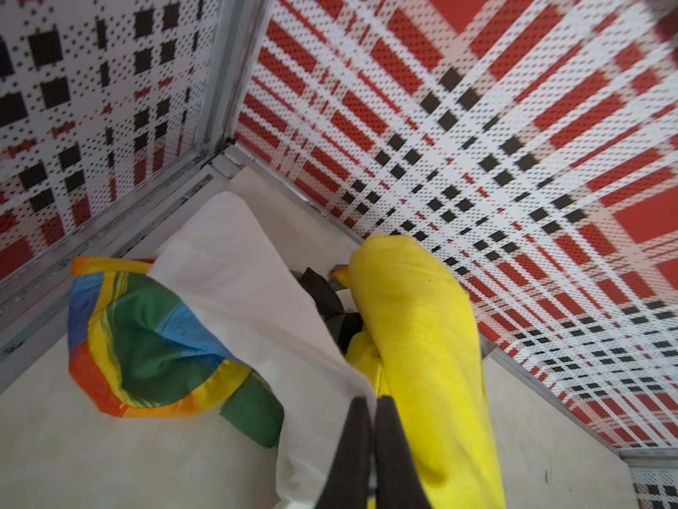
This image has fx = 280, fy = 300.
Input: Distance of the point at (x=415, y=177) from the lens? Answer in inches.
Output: 16.6 inches
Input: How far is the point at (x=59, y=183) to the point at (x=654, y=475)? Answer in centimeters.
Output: 124.4 centimeters
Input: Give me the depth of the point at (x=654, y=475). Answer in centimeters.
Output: 63.5 centimeters
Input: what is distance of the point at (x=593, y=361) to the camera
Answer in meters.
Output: 0.550 meters
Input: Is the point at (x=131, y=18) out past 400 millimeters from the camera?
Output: no
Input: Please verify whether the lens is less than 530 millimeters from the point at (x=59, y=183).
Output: yes
